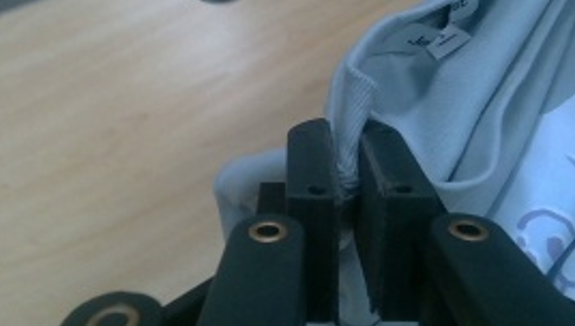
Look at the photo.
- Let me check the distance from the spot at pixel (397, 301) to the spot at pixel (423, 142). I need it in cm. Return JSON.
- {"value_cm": 5.3}
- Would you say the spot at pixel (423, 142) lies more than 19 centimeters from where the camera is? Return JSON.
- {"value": false}
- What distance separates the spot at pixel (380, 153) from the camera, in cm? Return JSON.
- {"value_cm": 9.2}
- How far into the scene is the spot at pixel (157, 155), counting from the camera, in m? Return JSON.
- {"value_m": 0.316}
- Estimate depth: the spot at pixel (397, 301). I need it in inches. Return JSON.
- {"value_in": 3.1}
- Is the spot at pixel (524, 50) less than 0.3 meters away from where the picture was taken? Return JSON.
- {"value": true}
